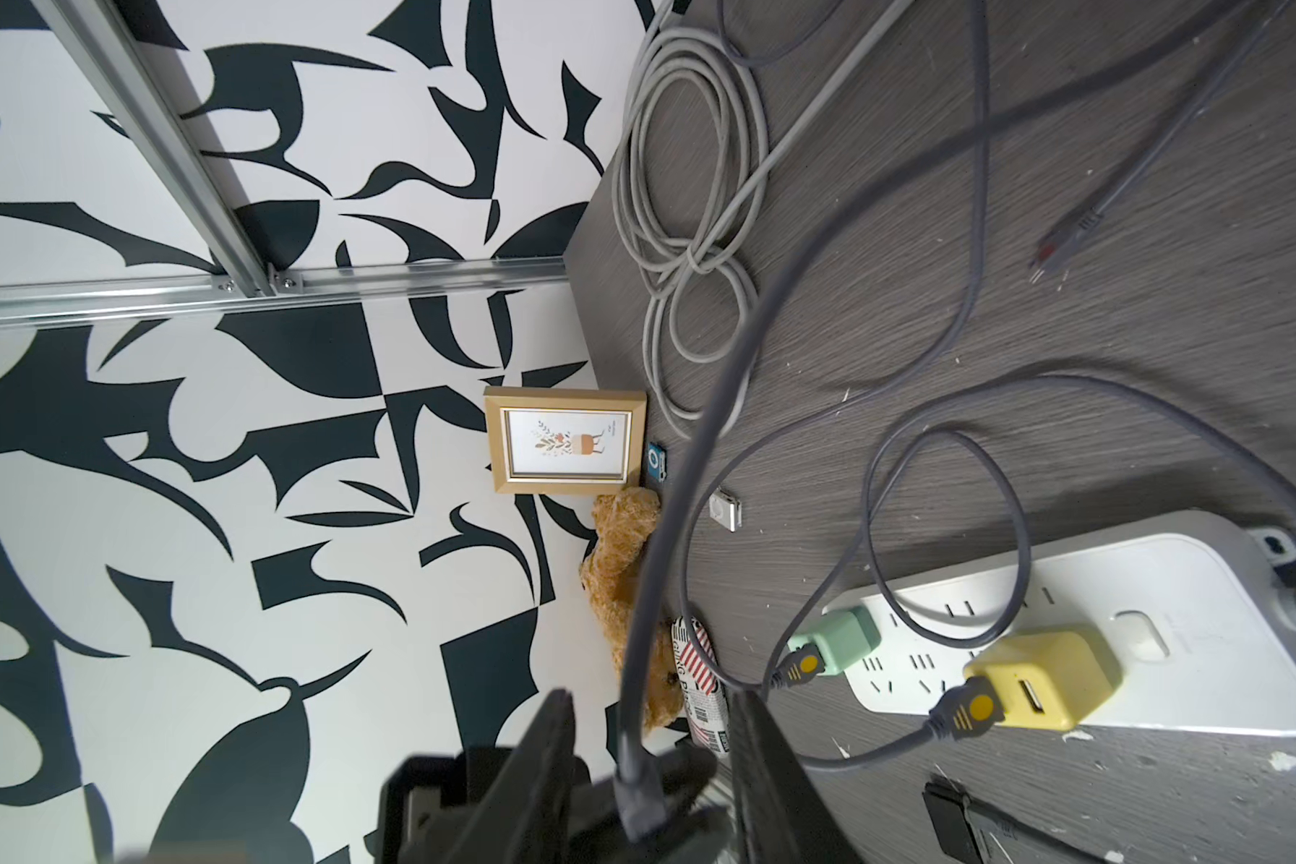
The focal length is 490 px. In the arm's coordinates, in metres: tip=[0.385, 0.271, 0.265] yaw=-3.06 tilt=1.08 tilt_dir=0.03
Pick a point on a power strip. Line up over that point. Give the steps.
Power strip: pixel (1217, 663)
Where the gripper would land: (1193, 446)
Error right in the image ≈ 0.037 m
Error up in the image ≈ -0.064 m
Image right, in the arm's axes = (cos(yaw), sin(yaw)) = (cos(-3.06), sin(-3.06)) = (-0.997, -0.082)
Image up, in the arm's axes = (-sin(yaw), cos(yaw)) = (0.082, -0.997)
Move = error right × image right + error up × image up = 0.037 × (-0.997, -0.082) + (-0.064) × (0.082, -0.997) = (-0.042, 0.061) m
Goal = tip + move = (0.385, 0.271) + (-0.042, 0.061) = (0.343, 0.332) m
Distance to move = √((-0.042)² + 0.061²) = 0.074 m
Lined up before the move (within 0.02 m)? 0.074 ≥ 0.02, so no
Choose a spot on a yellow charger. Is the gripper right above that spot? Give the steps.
Yellow charger: pixel (1054, 672)
Where the gripper would land: (1193, 446)
Error right in the image ≈ 0.004 m
Error up in the image ≈ -0.081 m
Image right, in the arm's axes = (cos(yaw), sin(yaw)) = (cos(-3.06), sin(-3.06)) = (-0.997, -0.082)
Image up, in the arm's axes = (-sin(yaw), cos(yaw)) = (0.082, -0.997)
Move = error right × image right + error up × image up = 0.004 × (-0.997, -0.082) + (-0.081) × (0.082, -0.997) = (-0.011, 0.080) m
Goal = tip + move = (0.385, 0.271) + (-0.011, 0.080) = (0.374, 0.351) m
Distance to move = √((-0.011)² + 0.080²) = 0.081 m
Lined up (within 0.02 m)? 0.081 ≥ 0.02, so no
